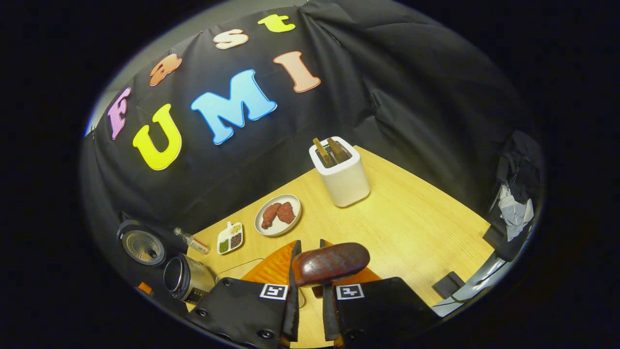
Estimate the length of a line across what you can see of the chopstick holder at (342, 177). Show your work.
Actual size: about 12.1 cm
Opposite edges: (322, 179), (361, 160)
Size in the image = sqrt((361 - 322)^2 + (179 - 160)^2) = 43 px
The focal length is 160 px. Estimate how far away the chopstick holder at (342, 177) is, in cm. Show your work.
Depth = focal length * actual size / size in the image = 160 * 12.1 / 43 = 45.0 cm
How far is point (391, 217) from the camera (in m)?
0.366
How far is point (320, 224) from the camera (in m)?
0.469
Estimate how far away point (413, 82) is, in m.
0.489
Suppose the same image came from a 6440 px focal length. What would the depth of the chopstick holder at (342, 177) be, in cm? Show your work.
Depth = focal length * actual size / size in the image = 6440 * 12.1 / 43 = 1812.2 cm
